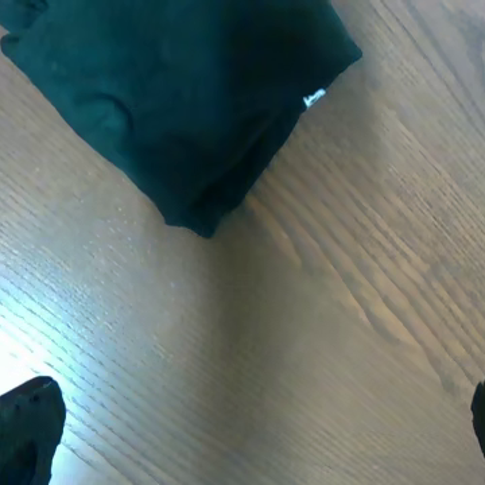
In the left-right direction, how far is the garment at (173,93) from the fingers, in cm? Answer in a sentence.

Measured left/right from the fingertips, the garment at (173,93) sits 5.5 cm left.

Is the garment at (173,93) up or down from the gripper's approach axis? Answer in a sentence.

For pointing at the garment at (173,93), the required vertical shift in the tool frame is up.

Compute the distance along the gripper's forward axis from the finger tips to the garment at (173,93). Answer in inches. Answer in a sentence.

The garment at (173,93) lies ahead of the gripper tips, along the gripper axis, by 7.7 in.

